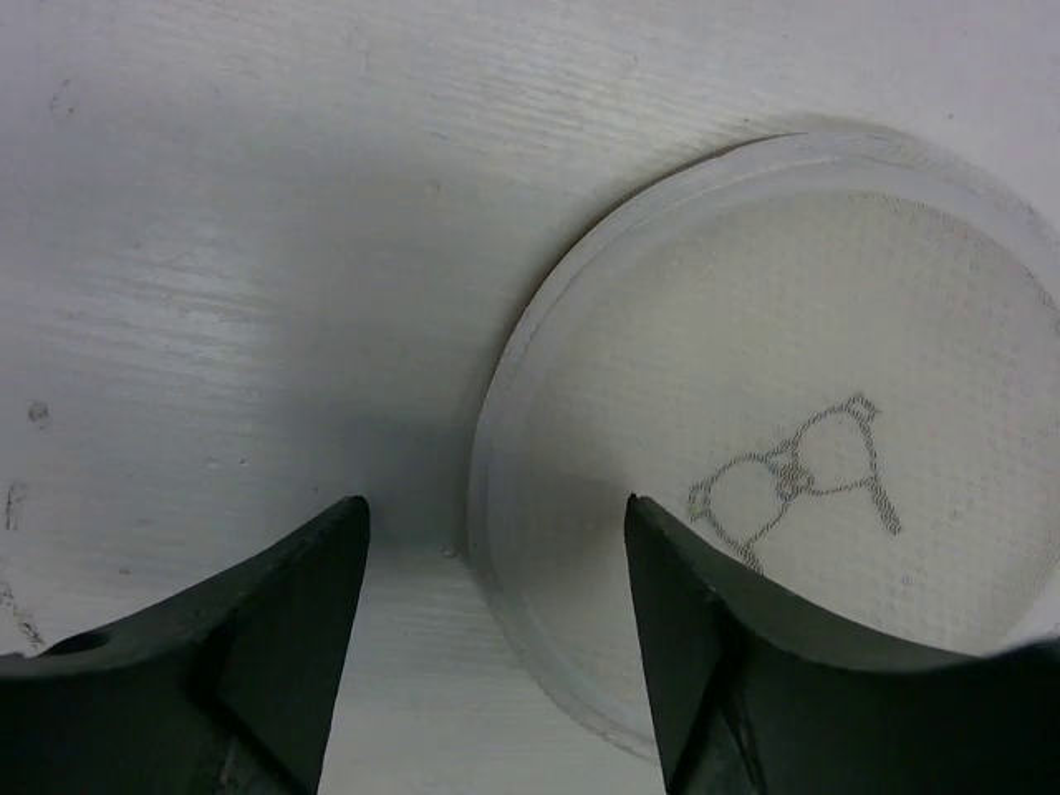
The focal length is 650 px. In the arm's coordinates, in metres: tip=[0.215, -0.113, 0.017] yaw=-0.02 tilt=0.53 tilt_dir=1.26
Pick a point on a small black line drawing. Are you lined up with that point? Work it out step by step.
Small black line drawing: pixel (797, 481)
Spot straight below the gripper: (500, 491)
Gap right in the image ≈ 0.080 m
Gap up in the image ≈ -0.004 m
Image right, in the arm's axes = (cos(yaw), sin(yaw)) = (cos(-0.02), sin(-0.02)) = (1.000, -0.020)
Image up, in the arm's axes = (-sin(yaw), cos(yaw)) = (0.020, 1.000)
Move = gap right × image right + gap up × image up = 0.080 × (1.000, -0.020) + (-0.004) × (0.020, 1.000) = (0.080, -0.006) m
Goal = tip + move = (0.215, -0.113) + (0.080, -0.006) = (0.295, -0.119) m
Length of the move = √(0.080² + (-0.006)²) = 0.080 m
Lined up (within 0.02 m)? 0.080 ≥ 0.02, so no
